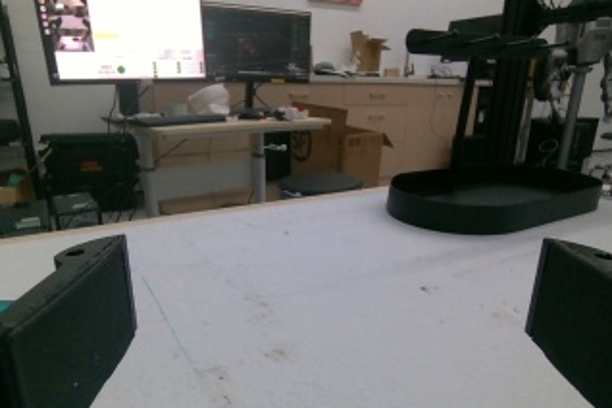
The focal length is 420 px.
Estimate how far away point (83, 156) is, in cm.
207.1
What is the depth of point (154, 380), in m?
0.208
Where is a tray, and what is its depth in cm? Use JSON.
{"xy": [485, 206], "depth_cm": 41.1}
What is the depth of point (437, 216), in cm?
43.0
